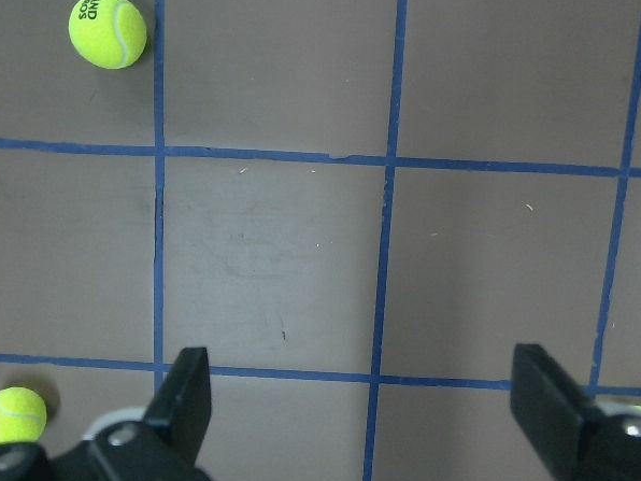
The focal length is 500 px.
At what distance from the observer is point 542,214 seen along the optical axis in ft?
1.713

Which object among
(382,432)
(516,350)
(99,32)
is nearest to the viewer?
(516,350)

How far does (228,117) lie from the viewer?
1.679 ft

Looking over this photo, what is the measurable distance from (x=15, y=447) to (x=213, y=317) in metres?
0.459

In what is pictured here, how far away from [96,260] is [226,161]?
17.7 centimetres

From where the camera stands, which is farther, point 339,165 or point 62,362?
point 62,362

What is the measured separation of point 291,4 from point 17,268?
400 mm

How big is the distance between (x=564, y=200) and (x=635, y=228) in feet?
0.269

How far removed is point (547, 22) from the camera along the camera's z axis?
0.490 metres

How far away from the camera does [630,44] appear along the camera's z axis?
492mm

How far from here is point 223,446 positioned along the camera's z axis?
57.4 cm

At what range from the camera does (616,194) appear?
517mm

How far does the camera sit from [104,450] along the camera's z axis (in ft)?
0.311

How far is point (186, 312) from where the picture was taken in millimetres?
548

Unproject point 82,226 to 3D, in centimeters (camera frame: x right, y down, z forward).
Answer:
(-25.2, -1.5, 53.4)

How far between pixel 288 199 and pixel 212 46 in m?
0.170

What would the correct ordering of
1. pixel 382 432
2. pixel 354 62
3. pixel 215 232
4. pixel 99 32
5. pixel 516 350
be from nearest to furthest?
pixel 516 350
pixel 99 32
pixel 354 62
pixel 215 232
pixel 382 432

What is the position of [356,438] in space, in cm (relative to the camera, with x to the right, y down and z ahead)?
(4.1, 22.3, 56.9)

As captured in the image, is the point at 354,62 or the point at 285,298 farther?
the point at 285,298

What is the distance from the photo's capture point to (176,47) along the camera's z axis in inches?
19.72

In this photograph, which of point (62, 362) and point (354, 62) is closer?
point (354, 62)

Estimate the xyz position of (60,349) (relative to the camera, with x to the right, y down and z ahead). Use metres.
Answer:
(-0.286, 0.120, 0.558)

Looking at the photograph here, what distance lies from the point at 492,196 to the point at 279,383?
30.5cm
